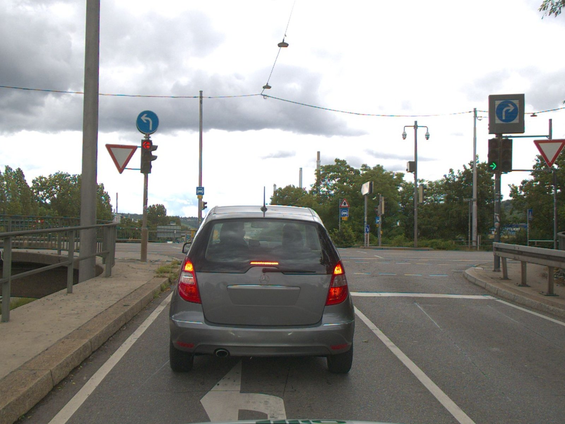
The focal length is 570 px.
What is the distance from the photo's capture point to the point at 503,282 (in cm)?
1248

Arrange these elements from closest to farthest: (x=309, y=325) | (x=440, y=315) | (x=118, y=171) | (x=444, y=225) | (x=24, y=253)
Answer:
(x=309, y=325) < (x=440, y=315) < (x=118, y=171) < (x=24, y=253) < (x=444, y=225)

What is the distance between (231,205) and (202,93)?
4208 centimetres

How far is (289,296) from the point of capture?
5066mm

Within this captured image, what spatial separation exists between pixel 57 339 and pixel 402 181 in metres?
54.0

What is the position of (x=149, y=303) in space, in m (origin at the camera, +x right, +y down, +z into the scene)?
(-2.11, 1.38, 9.02)

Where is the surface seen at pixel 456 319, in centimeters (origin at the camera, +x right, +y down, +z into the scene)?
(256, 151, 847)

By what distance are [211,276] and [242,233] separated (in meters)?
1.43

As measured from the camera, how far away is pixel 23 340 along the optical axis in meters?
5.66

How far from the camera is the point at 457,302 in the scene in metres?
10.4

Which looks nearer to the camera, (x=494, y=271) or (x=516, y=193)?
(x=494, y=271)

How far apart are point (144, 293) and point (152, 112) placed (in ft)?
23.3

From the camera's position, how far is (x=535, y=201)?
151 ft

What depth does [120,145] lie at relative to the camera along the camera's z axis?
1492cm

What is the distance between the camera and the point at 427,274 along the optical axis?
1578 cm

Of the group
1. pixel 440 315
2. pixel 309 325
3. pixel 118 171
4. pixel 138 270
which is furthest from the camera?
pixel 118 171

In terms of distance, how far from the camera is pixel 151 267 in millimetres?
13813

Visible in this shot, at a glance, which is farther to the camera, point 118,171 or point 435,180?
point 435,180

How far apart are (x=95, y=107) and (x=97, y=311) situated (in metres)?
5.34

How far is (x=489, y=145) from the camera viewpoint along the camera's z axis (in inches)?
612

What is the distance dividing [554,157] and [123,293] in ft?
39.2

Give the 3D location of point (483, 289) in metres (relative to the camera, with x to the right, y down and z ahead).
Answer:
(4.34, 1.60, 12.42)

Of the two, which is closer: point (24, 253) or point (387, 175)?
point (24, 253)
